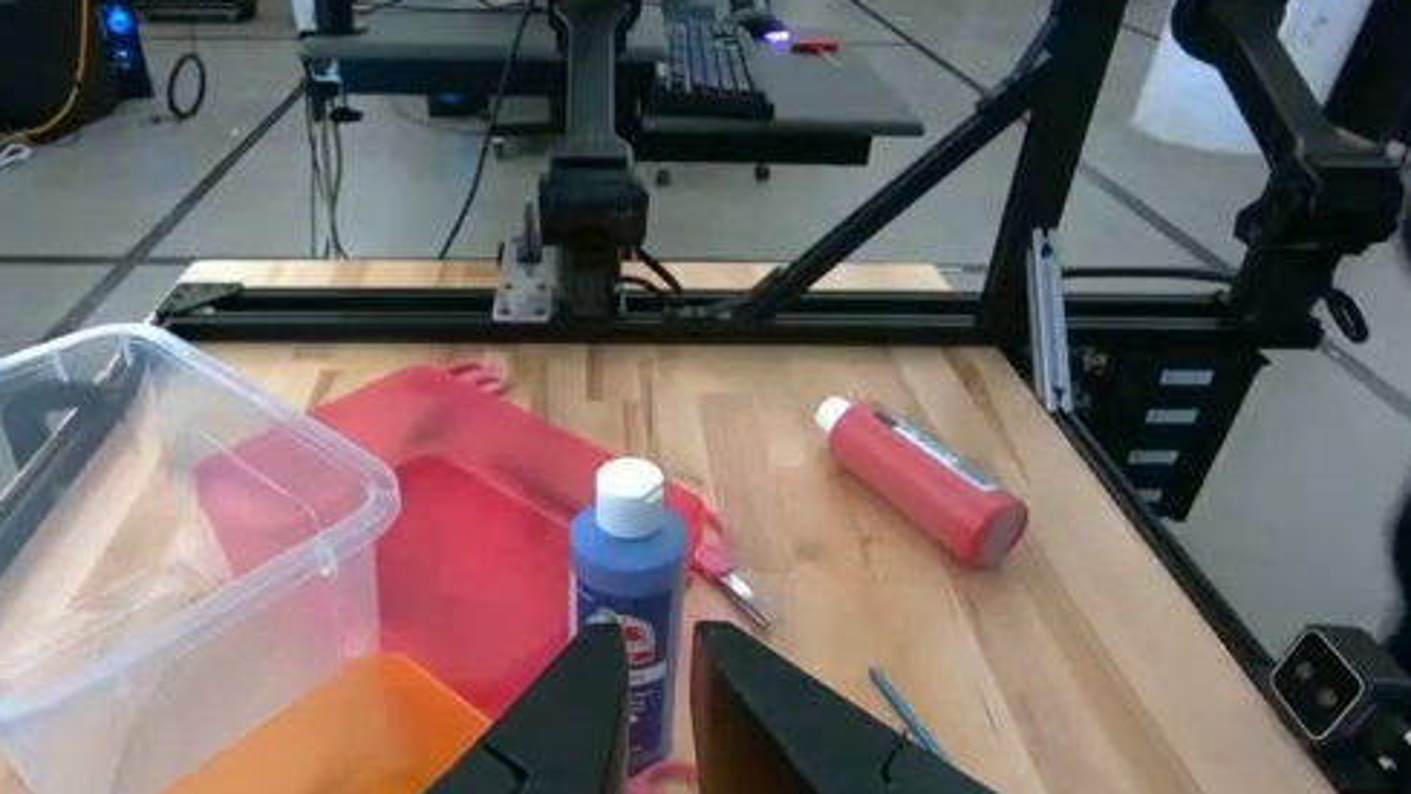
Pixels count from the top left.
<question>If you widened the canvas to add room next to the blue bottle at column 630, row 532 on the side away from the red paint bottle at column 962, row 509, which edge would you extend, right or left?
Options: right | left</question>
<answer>left</answer>
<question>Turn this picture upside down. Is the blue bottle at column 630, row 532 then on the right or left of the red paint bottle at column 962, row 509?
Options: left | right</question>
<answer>right</answer>
